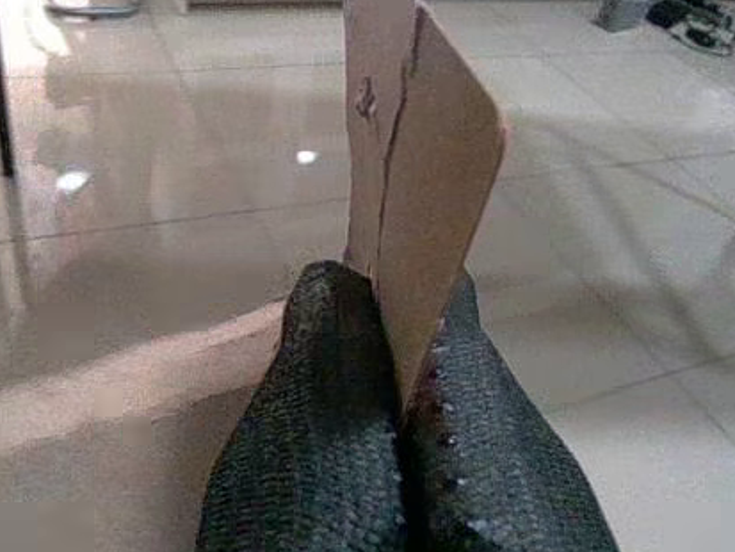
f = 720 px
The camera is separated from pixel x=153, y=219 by 1.16 meters.
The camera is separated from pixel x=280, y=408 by 0.06 meters.
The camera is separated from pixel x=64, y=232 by 1.10 meters.
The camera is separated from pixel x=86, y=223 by 1.13 meters.
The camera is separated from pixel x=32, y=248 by 1.06 meters.
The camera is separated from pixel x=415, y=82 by 0.07 meters.
